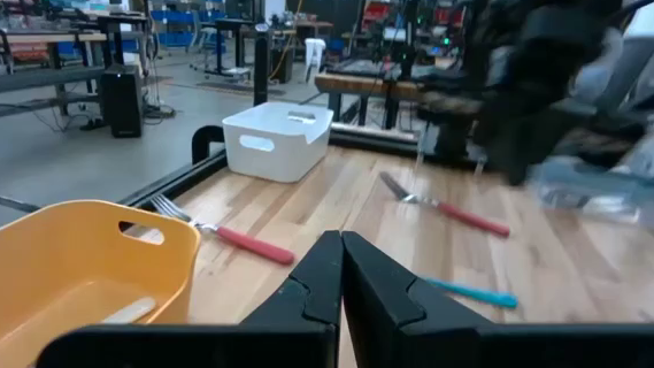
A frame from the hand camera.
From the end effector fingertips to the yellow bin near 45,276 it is 11.9in.
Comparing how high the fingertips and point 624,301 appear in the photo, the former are higher.
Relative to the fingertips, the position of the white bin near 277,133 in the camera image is higher.
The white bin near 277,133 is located 17.5in from the end effector's fingertips.
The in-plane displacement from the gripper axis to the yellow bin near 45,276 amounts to 8.9in to the left and 4.7in down.
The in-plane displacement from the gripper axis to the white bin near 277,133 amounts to 2.3in to the left and 2.4in down.
